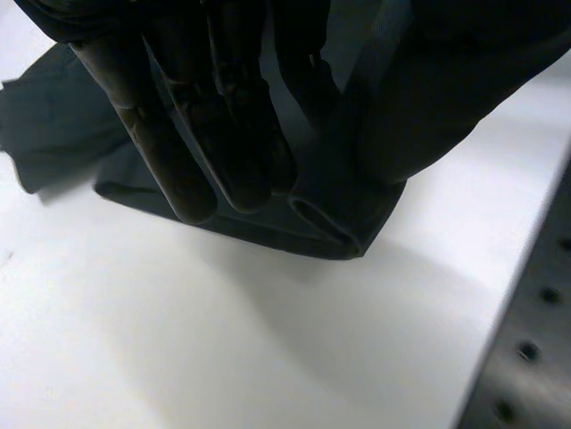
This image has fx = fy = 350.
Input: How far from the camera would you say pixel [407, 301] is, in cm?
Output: 17.9 centimetres
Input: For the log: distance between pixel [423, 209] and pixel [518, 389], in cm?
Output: 9.6 centimetres
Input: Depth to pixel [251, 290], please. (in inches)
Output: 8.0 inches
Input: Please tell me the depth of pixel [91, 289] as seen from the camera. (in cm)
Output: 23.4 centimetres
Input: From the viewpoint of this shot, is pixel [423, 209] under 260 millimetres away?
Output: yep
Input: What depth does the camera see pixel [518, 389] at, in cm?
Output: 14.7 centimetres
